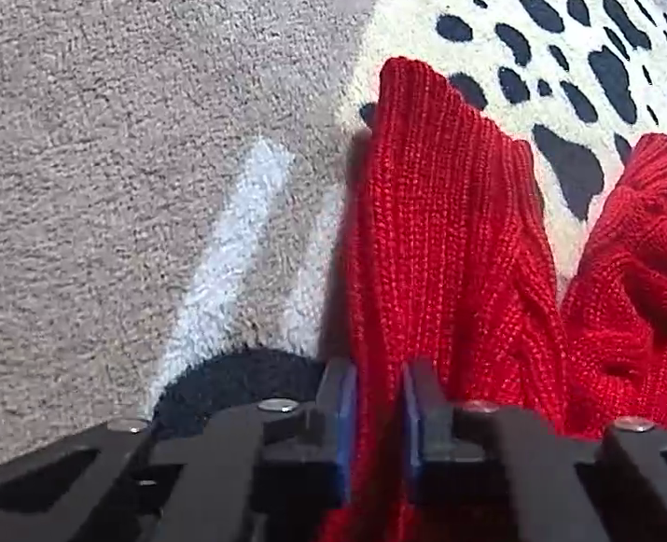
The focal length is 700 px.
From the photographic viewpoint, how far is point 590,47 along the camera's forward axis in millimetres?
317

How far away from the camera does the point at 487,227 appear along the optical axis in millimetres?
187

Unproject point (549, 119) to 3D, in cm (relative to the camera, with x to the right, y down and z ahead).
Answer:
(8.8, -6.1, 26.8)

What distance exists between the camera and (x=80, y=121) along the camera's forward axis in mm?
161

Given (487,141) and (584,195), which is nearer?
(487,141)

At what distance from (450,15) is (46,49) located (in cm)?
16.6

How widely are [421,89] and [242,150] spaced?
5.6 centimetres

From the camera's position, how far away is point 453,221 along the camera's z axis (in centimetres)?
18.4

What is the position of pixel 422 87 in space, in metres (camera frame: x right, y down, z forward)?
(0.026, -0.054, 0.199)

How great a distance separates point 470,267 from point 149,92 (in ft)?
0.317

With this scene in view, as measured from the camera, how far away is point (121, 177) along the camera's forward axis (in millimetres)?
162

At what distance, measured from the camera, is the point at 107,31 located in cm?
17.4

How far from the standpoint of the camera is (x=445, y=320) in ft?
0.561

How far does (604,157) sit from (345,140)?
0.137m

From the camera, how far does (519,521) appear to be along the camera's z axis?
7.4 cm

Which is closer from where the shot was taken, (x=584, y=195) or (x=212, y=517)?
(x=212, y=517)

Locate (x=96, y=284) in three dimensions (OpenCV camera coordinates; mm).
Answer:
(-53, 4, 150)

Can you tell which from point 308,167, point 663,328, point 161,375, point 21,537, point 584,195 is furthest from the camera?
point 584,195

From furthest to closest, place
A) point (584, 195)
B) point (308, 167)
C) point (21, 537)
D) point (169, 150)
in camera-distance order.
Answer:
1. point (584, 195)
2. point (308, 167)
3. point (169, 150)
4. point (21, 537)

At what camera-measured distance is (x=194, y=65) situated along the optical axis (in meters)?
0.186

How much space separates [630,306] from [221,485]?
167 millimetres

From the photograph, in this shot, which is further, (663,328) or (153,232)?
(663,328)

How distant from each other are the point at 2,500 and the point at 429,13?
23.5 centimetres
